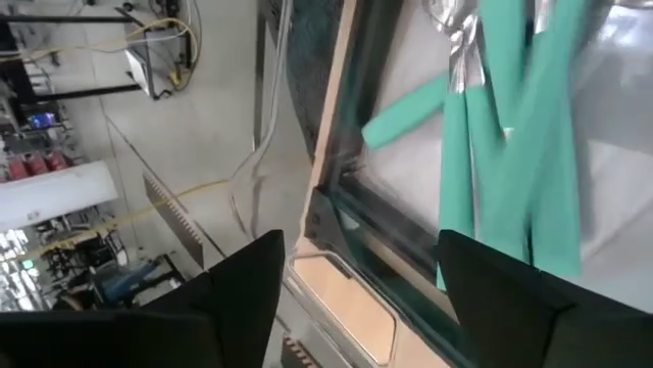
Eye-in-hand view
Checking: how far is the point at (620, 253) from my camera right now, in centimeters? Maybe 16.9 centimeters.
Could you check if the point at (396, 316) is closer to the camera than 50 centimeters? yes
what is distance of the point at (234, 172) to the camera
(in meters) About 2.228 meters from the camera.
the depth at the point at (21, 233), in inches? Looks like 153.2 inches.
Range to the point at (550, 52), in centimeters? About 14.3 centimeters from the camera.
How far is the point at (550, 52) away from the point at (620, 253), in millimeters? Close to 111 millimeters.
